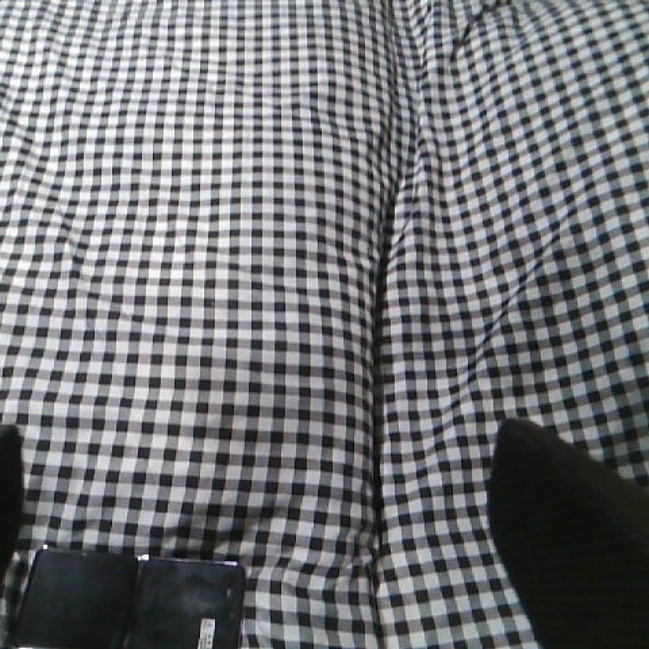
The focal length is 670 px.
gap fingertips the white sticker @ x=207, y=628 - 17 inches
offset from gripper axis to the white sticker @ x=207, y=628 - left by 2 inches / down by 13 inches
